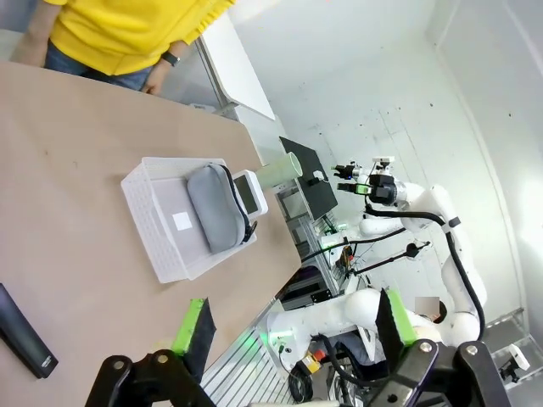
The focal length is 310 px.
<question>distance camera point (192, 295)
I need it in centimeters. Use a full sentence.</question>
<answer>From the lens, point (192, 295) is about 55.7 centimeters away.</answer>
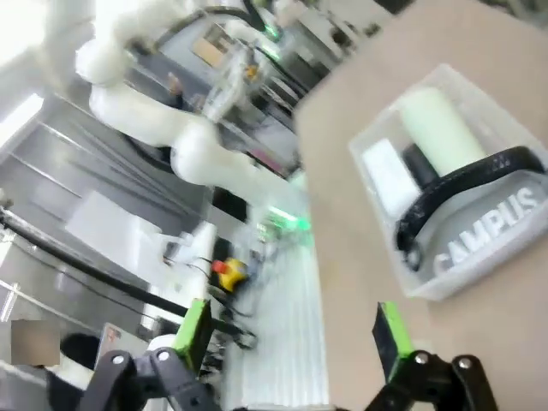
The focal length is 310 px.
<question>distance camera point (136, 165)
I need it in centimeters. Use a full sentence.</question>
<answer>From the lens, point (136, 165) is about 320.6 centimeters away.</answer>
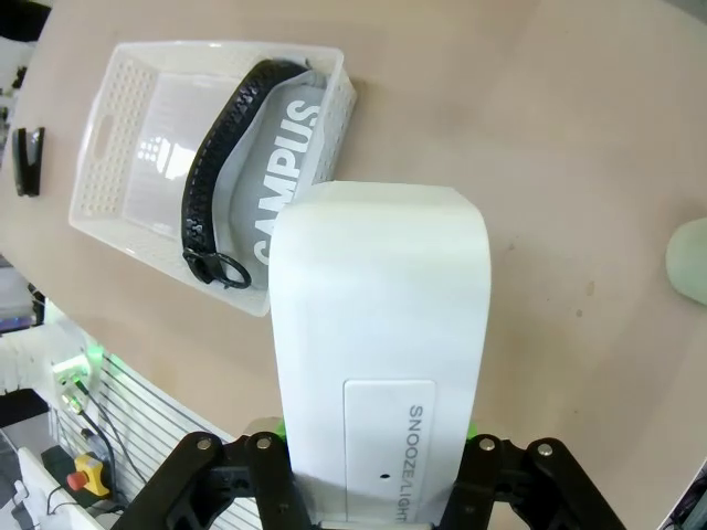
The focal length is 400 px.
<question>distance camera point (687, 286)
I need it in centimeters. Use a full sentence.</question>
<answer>From the lens, point (687, 286) is about 24.8 centimeters away.</answer>
